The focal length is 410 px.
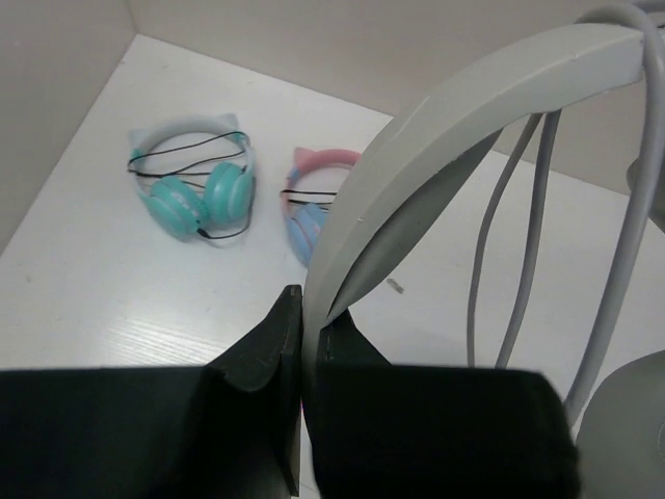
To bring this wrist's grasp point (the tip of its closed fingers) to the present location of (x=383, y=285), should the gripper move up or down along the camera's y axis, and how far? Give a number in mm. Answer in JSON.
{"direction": "down", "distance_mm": 33}

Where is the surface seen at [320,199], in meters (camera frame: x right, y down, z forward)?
(-0.019, -0.086, 0.652)

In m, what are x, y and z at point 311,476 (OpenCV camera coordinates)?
(-0.027, 0.287, 0.521)

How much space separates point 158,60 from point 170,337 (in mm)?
477

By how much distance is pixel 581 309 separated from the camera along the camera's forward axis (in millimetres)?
672

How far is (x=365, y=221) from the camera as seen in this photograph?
0.092 m

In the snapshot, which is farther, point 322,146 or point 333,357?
point 322,146

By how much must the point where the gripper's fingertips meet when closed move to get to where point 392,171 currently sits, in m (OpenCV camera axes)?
(0.019, -0.034, -0.061)

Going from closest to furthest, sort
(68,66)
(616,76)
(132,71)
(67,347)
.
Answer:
(616,76) < (67,347) < (68,66) < (132,71)

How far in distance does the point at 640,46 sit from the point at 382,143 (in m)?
0.053

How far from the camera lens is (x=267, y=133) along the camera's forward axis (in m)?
0.686

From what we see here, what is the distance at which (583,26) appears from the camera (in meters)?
0.084

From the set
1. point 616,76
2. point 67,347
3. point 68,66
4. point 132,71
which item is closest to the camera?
point 616,76

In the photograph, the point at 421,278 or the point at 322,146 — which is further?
the point at 322,146

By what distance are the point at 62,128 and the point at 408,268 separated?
563mm

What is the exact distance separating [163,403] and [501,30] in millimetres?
629

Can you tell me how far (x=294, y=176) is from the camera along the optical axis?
636 millimetres

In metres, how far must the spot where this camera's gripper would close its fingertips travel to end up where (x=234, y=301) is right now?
0.457

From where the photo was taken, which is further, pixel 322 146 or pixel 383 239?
pixel 322 146

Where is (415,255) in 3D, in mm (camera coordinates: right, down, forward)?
(132, 3, 655)

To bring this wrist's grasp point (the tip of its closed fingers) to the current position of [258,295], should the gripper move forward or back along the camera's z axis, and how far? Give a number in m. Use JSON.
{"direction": "forward", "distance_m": 0.442}

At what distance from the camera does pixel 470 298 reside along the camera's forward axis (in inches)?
24.95

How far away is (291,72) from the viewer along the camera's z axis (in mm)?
705

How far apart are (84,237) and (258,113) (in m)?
0.335

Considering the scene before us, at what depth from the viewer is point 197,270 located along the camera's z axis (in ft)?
1.932

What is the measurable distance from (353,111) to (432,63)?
6.63 inches

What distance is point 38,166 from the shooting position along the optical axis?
57.5cm
